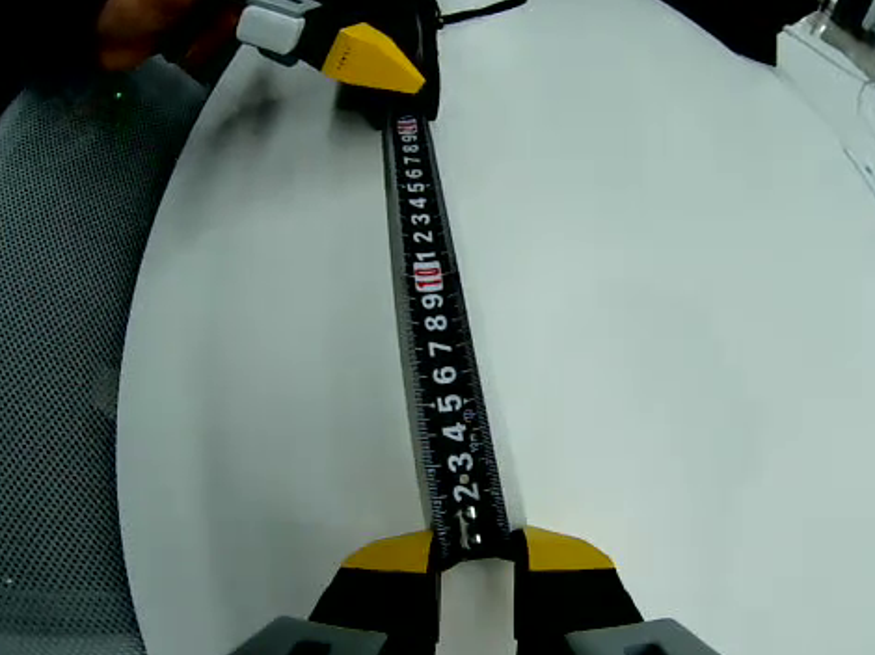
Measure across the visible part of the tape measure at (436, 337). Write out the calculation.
Physical size ~ 2.3 cm
Endpoints: (401, 344), (469, 331)
Apparent size = sqrt((469 - 401)**2 + (344 - 331)**2) = 69 px
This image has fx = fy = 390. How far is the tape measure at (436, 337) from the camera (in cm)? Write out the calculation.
Depth = focal length * physical size / apparent size = 390 * 2.3 / 69 = 13.0 cm
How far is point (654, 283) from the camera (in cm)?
16.0
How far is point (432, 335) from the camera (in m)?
0.130
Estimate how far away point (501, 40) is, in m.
0.240
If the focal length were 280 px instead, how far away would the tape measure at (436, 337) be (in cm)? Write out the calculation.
Depth = focal length * physical size / apparent size = 280 * 2.3 / 69 = 9.3 cm
